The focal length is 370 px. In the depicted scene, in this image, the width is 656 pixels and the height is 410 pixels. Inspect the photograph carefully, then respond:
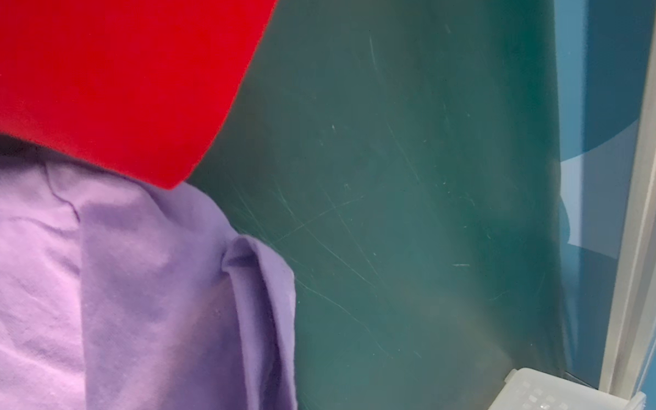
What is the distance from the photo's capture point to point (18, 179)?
9.7 cm

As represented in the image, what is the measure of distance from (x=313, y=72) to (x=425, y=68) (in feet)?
0.234

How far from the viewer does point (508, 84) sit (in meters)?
0.261

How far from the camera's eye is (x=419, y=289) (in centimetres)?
28.0

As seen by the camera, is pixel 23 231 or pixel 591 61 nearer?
pixel 23 231

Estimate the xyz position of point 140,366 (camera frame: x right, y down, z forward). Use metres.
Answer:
(-0.070, 0.056, 0.122)

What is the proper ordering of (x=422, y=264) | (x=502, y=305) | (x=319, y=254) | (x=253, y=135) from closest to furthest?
1. (x=253, y=135)
2. (x=319, y=254)
3. (x=422, y=264)
4. (x=502, y=305)

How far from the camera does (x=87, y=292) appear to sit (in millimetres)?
114

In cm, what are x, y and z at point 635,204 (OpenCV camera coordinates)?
(18.1, 0.2, 26.5)

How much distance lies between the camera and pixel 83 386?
129mm

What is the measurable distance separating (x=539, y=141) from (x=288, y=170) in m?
0.224

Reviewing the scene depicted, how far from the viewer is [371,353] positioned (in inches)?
10.50

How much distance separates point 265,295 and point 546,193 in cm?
31.4

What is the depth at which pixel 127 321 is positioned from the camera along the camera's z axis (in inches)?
4.73

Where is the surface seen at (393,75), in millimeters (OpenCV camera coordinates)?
(29, -57, 194)

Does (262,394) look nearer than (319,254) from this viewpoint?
Yes

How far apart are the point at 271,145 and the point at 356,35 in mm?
57

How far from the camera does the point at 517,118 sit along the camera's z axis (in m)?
0.282

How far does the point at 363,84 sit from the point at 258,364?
12.7cm

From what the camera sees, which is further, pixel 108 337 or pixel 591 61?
pixel 591 61

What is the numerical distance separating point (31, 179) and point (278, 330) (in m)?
0.088

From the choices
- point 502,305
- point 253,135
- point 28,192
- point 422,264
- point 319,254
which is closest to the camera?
point 28,192

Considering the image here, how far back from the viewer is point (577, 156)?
0.342m
